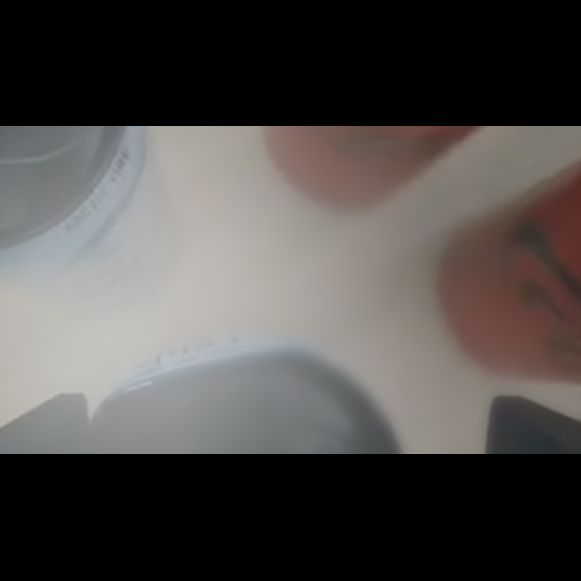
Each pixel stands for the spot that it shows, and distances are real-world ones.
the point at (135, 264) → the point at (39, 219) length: 7.5 centimeters
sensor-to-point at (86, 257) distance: 13.7 centimeters
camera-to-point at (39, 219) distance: 11.5 centimeters
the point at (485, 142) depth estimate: 28.4 centimeters
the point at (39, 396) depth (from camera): 26.0 centimeters
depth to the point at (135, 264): 19.0 centimeters
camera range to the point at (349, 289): 27.5 centimeters
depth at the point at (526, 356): 22.5 centimeters
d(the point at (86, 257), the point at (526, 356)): 14.4 centimeters
